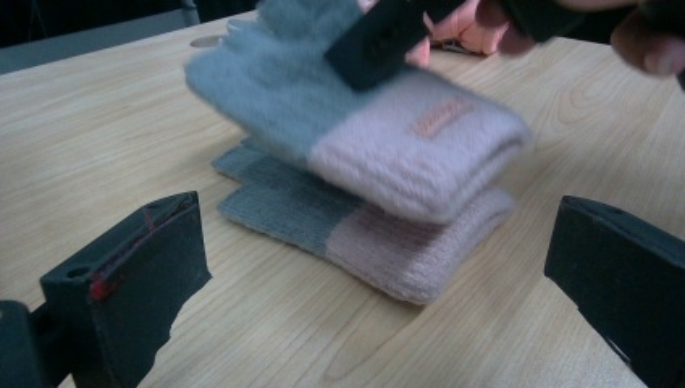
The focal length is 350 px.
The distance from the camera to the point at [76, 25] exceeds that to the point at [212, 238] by 84 cm.
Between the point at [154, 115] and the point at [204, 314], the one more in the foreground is the point at [204, 314].
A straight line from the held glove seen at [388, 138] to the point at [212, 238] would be 11 cm long.
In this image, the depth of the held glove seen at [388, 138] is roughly 12 cm.
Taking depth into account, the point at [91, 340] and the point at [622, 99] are 35 cm apart.
